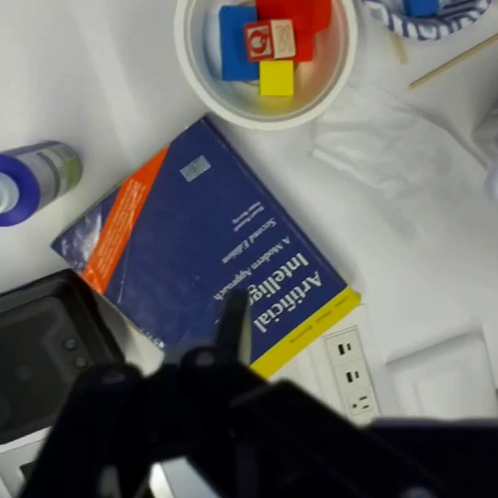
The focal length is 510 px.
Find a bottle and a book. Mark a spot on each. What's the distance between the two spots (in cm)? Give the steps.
Bottle: pixel (14, 180), depth ≈ 35.0 cm
Book: pixel (189, 236), depth ≈ 48.0 cm
Difference in the image plane ≈ 10.1 cm
Depth difference = 48.0 - 35.0 = 13.0 cm
Distance = √(difference in the image plane² + depth difference²) = √(10.1² + 13.0²) = 16.5 cm
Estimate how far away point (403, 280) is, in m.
0.58
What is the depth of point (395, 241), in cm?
56.4
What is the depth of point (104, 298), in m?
0.48
